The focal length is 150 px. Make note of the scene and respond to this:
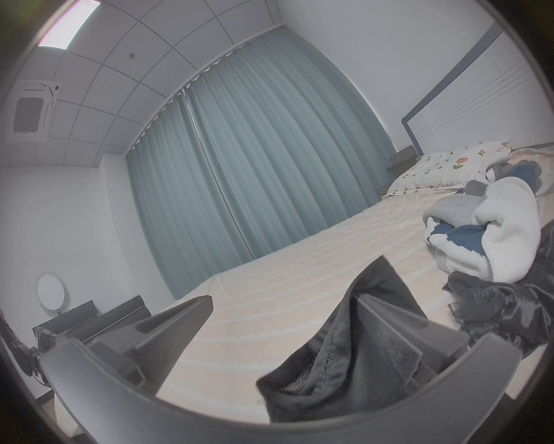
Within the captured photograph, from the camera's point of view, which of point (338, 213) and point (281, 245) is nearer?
point (338, 213)

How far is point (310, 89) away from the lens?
1164 millimetres

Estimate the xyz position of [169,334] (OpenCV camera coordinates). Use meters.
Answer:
(-0.048, 0.050, 0.048)

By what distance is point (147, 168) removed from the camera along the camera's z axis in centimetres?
173.3

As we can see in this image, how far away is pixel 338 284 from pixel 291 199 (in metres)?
1.078

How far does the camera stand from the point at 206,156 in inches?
58.12

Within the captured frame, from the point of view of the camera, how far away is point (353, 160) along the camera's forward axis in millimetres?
1182

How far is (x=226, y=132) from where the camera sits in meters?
1.394

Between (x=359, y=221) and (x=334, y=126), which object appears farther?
(x=334, y=126)

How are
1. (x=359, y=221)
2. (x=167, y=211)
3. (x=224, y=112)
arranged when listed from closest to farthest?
(x=359, y=221)
(x=224, y=112)
(x=167, y=211)

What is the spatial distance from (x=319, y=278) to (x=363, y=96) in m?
1.650

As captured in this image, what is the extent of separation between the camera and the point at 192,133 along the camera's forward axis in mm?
1487

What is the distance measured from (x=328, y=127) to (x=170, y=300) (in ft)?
9.844

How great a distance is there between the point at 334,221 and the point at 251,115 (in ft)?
4.365

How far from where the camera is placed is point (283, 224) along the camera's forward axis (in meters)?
1.386

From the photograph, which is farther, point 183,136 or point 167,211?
point 167,211

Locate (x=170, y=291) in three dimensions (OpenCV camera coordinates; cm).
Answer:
(-164.3, 106.8, 189.0)

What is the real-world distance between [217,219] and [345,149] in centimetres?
143.2

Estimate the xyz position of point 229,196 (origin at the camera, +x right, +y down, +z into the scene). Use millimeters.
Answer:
(-480, -257, 1473)

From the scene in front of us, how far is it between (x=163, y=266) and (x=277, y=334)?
237.7 cm

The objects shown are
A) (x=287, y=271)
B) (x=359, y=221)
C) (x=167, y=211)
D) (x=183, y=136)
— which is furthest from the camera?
(x=167, y=211)

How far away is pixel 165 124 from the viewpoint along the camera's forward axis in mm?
1581

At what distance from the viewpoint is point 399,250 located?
0.981ft
